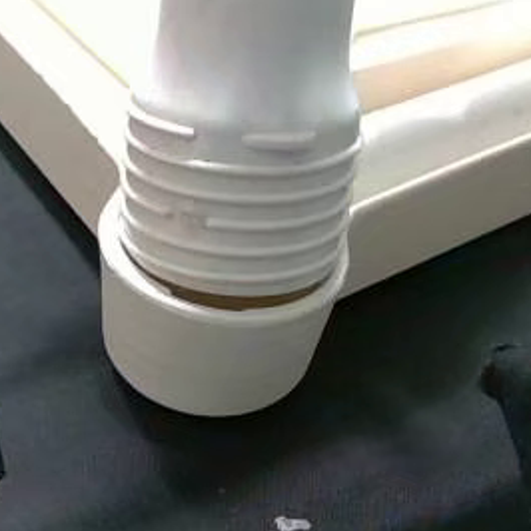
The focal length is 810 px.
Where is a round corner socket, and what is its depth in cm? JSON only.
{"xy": [214, 362], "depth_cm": 15.9}
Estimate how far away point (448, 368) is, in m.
0.196
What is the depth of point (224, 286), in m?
0.144
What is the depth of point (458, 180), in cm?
19.1
